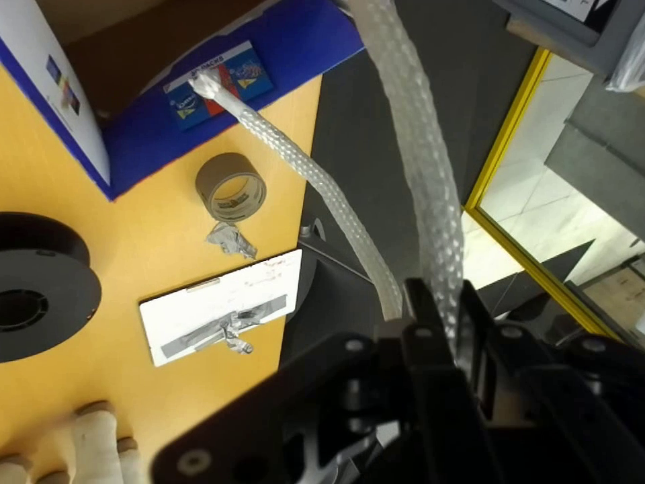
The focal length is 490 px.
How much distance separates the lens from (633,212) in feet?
10.53

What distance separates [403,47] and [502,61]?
2.69 m

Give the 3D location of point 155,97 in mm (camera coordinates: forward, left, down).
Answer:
(414, 137, -118)

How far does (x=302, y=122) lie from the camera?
2.402ft

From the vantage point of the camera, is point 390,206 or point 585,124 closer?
point 390,206

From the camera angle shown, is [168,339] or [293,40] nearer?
[293,40]

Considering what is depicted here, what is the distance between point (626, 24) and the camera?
168.3 centimetres

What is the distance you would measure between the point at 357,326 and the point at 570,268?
18.258 ft

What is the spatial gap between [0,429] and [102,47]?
70.5cm

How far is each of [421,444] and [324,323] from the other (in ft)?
3.37

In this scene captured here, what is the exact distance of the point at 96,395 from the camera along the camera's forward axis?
0.94 metres

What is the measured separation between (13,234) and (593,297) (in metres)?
7.41

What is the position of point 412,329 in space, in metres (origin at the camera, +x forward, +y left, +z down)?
(0.128, -0.024, 0.023)

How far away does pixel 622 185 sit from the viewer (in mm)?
3221

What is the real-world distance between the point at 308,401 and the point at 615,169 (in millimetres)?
3741

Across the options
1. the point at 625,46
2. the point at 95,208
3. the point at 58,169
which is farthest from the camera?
the point at 625,46

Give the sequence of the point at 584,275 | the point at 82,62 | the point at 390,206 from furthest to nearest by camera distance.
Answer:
1. the point at 584,275
2. the point at 390,206
3. the point at 82,62

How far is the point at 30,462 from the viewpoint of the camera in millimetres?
957

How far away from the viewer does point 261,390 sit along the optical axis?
104 millimetres

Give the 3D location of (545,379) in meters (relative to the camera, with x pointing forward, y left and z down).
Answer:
(0.097, -0.045, 0.028)

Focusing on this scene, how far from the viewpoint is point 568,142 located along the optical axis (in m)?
3.47

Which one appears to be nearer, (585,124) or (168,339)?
(168,339)

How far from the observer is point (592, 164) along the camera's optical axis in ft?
11.04
